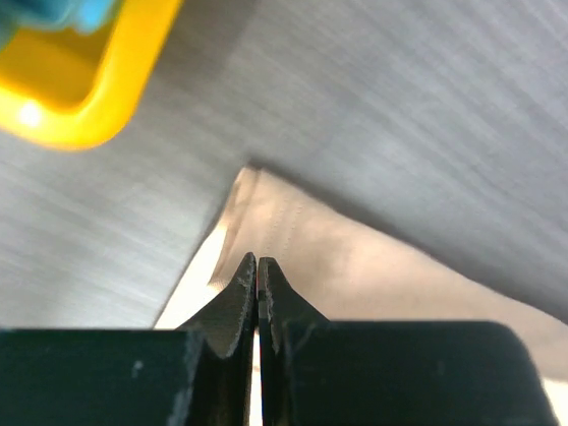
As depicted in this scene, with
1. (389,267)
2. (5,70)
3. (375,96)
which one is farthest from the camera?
(389,267)

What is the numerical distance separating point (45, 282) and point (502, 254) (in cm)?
23.8

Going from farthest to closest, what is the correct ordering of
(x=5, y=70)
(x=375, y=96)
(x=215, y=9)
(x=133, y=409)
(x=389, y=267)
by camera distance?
1. (x=389, y=267)
2. (x=375, y=96)
3. (x=215, y=9)
4. (x=5, y=70)
5. (x=133, y=409)

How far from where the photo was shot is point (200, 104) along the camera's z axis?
16.9 centimetres

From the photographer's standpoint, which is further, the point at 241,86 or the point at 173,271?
the point at 173,271

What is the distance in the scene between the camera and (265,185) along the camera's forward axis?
0.610 ft

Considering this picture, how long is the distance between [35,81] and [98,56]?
0.045 m

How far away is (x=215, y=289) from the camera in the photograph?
201 mm

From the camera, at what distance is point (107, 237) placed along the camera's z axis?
0.611ft

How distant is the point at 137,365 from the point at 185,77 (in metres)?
0.152

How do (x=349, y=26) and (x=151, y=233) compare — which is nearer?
(x=349, y=26)

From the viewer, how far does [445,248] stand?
214mm

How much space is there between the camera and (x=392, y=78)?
0.578ft

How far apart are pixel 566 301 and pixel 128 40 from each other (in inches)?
10.52

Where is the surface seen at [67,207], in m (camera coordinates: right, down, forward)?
(-0.099, -0.002, 0.178)

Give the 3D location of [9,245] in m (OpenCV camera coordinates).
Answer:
(-0.129, 0.015, 0.181)

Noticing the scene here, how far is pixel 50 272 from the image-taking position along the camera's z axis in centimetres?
18.9

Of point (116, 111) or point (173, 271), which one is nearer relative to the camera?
point (116, 111)

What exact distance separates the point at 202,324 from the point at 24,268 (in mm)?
149

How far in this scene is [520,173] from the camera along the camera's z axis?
0.664 ft

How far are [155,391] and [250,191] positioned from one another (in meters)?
0.158

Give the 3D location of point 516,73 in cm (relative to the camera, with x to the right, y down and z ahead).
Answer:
(10.5, -6.3, 18.2)

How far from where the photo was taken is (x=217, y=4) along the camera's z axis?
0.156 m
